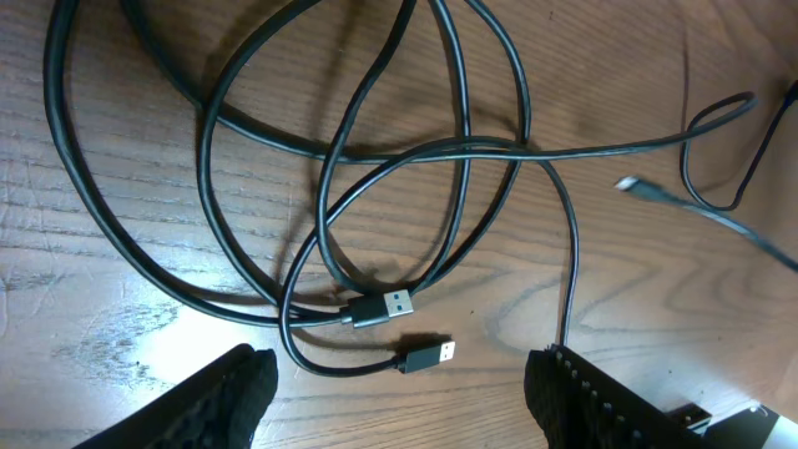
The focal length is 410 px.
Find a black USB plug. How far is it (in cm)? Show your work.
Pixel: (372, 309)
Edge pixels: (342, 315), (410, 302)
Size in the image = √((410 − 342)² + (315 − 302)²) = 69 px
Actual size ≈ 3.4 cm
Depth = focal length × actual size / size in the image = 410 × 3.4 / 69 = 20.2 cm
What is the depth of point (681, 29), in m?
0.261
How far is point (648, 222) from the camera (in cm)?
32.4
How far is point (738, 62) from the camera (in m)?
0.310
